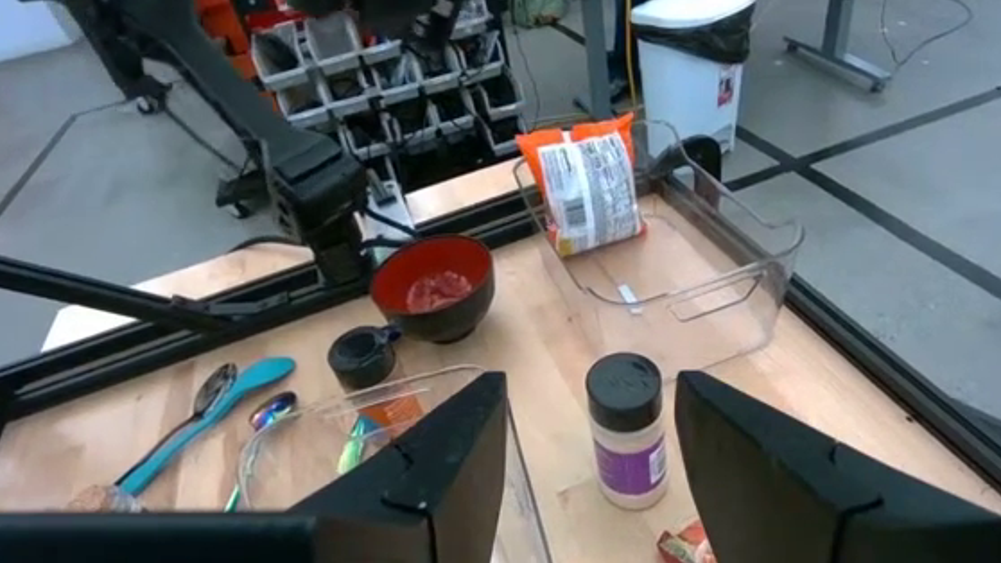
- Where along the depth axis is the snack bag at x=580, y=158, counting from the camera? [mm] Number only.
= 554
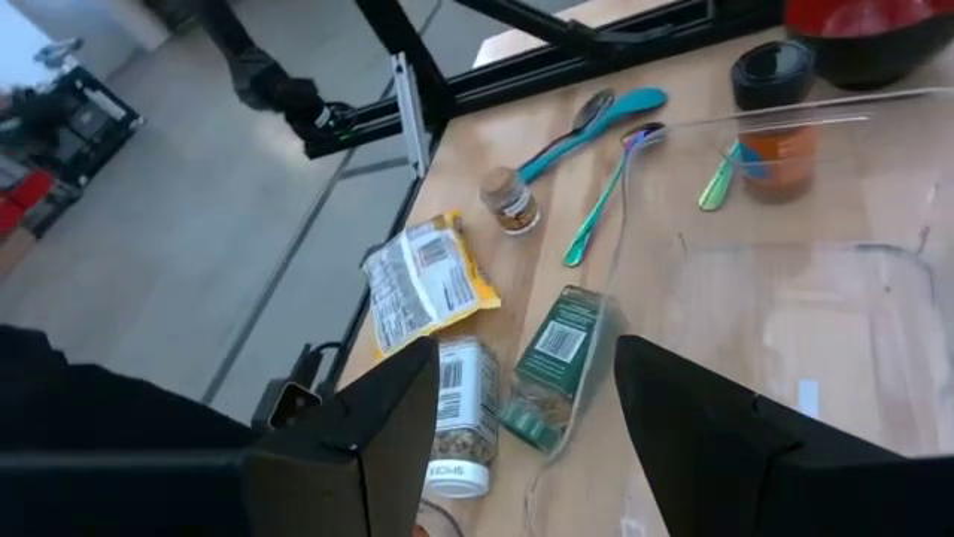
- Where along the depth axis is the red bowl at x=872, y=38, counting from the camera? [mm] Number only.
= 318
